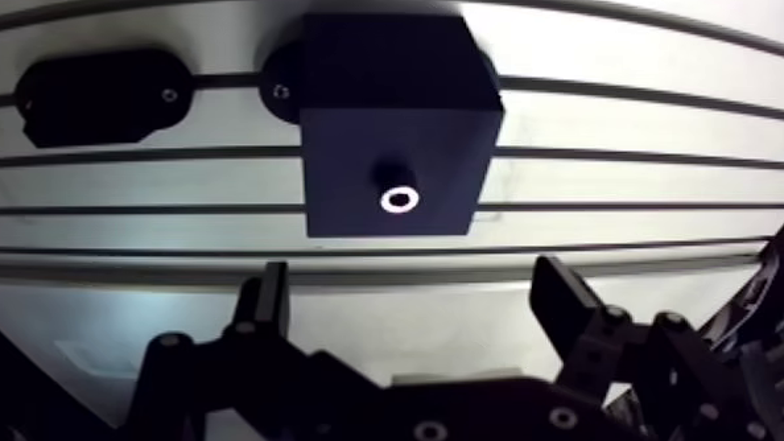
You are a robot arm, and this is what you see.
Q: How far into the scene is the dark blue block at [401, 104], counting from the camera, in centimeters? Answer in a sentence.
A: The dark blue block at [401, 104] appears at a camera distance of 17.3 cm.
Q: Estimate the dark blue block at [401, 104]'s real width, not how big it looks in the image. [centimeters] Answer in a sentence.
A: A grasp on the dark blue block at [401, 104] requires a jaw opening of about 7.2 cm.
